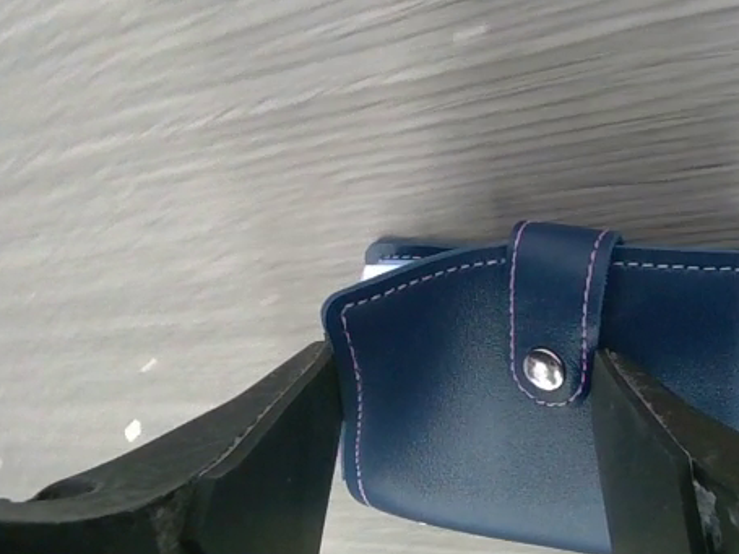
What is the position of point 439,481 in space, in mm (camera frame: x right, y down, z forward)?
(16, 47, 159)

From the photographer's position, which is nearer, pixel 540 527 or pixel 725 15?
pixel 725 15

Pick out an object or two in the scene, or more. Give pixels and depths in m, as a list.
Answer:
- card holder (580, 385): 0.140 m

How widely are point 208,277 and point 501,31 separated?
0.110 metres

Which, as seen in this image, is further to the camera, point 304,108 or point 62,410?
point 62,410

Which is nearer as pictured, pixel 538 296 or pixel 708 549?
pixel 708 549

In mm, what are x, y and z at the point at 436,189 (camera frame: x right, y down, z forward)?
(17, -21, 169)

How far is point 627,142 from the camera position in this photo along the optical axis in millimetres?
144

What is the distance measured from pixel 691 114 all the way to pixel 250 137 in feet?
0.360

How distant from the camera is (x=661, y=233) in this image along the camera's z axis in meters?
0.146

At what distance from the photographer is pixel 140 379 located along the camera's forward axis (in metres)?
0.240

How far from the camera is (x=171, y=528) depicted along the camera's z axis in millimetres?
69

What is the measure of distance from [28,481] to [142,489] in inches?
9.51

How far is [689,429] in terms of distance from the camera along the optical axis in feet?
0.296

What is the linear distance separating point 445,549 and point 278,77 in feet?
0.455

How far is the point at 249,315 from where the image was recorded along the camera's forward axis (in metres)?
0.209

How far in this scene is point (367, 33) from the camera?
16.5cm

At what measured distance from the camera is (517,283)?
141 mm
